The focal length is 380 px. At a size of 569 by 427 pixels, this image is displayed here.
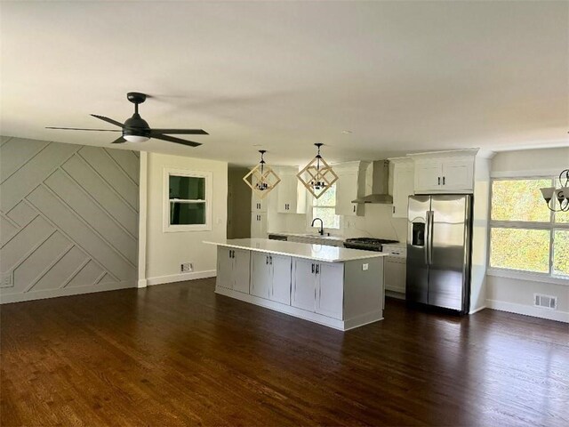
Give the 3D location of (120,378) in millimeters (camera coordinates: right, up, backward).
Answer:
(-1387, -1395, -3246)

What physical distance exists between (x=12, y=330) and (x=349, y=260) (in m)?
3.97

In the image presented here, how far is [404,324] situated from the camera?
4965 mm

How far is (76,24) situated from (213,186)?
5.90 meters

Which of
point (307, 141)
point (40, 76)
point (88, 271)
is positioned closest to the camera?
point (40, 76)

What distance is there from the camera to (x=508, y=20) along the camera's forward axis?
179 cm

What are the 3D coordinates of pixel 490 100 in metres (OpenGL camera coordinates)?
(1.66, 0.91, -3.09)

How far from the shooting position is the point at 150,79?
9.07 ft

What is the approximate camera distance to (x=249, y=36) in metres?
2.03

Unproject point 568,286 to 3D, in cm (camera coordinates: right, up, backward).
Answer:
(385, -98, -520)

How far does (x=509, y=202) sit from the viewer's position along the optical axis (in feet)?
18.9

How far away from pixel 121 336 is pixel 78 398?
137cm

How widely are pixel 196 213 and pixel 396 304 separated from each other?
411 cm

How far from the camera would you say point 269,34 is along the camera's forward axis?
2.01m

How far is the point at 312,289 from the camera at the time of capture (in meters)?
4.95

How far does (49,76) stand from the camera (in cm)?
276

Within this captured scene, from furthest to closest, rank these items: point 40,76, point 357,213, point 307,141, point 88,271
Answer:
point 357,213 > point 88,271 > point 307,141 > point 40,76

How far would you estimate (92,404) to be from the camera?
9.28 ft

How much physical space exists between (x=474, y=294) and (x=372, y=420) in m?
3.70

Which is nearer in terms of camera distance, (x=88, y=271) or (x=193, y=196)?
(x=88, y=271)

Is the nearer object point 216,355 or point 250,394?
point 250,394

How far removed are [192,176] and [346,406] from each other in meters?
5.60

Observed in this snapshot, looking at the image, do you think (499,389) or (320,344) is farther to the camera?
(320,344)
